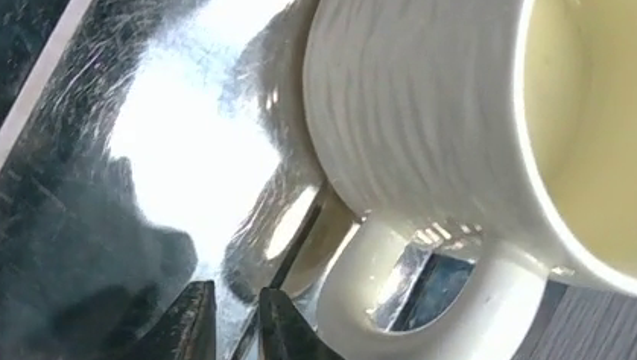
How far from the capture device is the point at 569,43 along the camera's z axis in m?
0.21

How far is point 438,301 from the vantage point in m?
0.21

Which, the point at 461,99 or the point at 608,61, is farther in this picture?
the point at 608,61

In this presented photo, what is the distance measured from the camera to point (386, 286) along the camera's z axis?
207mm

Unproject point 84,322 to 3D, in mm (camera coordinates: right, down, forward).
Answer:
(-65, 39, 174)

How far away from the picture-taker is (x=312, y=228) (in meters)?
0.20

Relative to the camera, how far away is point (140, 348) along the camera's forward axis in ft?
0.32

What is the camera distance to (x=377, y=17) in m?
0.16

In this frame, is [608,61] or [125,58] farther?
[608,61]

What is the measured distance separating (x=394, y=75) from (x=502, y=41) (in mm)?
34

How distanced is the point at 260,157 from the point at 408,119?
0.06 m

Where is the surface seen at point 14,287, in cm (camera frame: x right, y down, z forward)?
(-8.1, 2.9, 16.6)

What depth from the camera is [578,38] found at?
21.0cm

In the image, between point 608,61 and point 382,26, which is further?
point 608,61

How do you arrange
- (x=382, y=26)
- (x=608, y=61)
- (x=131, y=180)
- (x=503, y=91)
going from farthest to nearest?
(x=608, y=61)
(x=131, y=180)
(x=382, y=26)
(x=503, y=91)

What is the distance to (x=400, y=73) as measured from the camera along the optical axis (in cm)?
14.4

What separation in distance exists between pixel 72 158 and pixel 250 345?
75 mm

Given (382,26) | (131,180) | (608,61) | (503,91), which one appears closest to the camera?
(503,91)

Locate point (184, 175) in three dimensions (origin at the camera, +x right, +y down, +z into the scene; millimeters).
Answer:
(-38, -1, 181)

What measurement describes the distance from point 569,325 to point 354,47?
13.6cm

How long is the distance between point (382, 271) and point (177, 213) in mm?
59

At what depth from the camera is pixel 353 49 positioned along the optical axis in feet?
0.54

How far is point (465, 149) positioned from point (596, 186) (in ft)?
0.27
